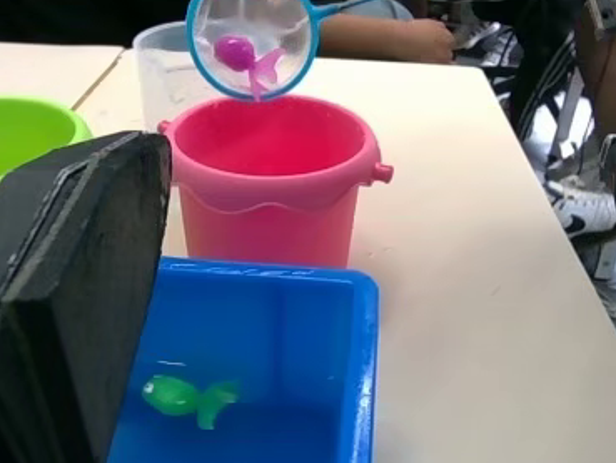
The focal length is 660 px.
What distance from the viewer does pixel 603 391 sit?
12.90 inches

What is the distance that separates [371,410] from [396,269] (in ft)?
0.649

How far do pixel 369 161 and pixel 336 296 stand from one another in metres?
0.094

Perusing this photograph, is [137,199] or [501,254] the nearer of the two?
[137,199]

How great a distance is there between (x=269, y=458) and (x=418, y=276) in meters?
0.171

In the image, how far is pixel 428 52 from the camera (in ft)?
2.981

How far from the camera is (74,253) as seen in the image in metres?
0.064

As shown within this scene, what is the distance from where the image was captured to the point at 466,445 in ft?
0.983

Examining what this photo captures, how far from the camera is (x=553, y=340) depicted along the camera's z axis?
359 mm

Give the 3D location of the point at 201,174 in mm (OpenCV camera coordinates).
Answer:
(-50, -27, 306)

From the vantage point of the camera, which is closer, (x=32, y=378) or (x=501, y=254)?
(x=32, y=378)

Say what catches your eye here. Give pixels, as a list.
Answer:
- clear cup (169, 71)

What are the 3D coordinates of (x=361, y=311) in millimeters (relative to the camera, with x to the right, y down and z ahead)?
(20, 29, 246)

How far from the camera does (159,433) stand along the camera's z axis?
0.919ft

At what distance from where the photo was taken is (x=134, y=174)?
8.1 centimetres

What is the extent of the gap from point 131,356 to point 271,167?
0.305 m

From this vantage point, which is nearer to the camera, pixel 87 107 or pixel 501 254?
pixel 501 254

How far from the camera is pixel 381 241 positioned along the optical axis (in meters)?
0.432
